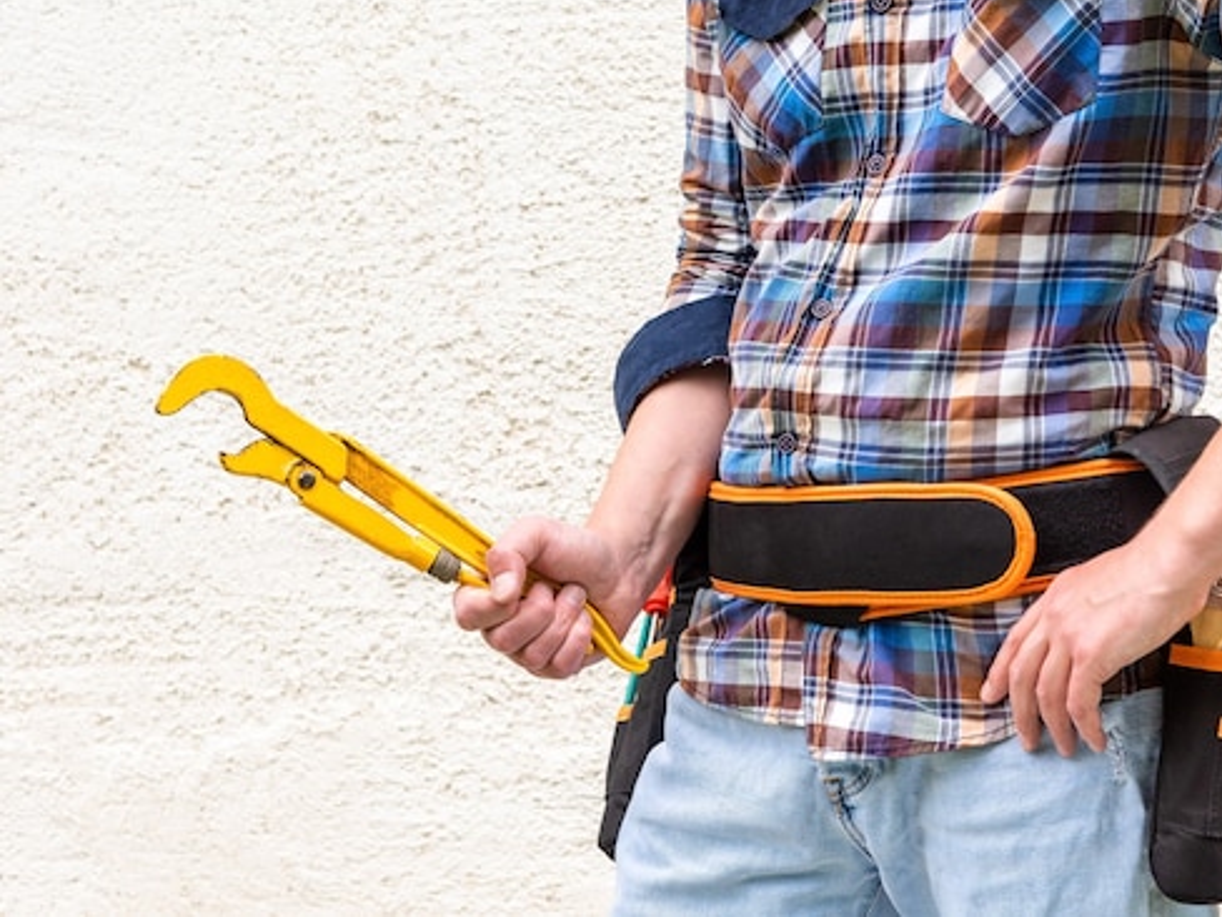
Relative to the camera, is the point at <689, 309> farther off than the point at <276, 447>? Yes
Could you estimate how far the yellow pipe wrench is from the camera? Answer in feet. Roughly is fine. The camera is 6 ft from the yellow pipe wrench.
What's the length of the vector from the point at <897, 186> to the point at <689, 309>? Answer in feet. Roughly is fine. Around 1 ft, point to point.
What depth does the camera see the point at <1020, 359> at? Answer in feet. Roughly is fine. The depth is 6 ft.
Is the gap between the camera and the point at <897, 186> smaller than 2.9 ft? No
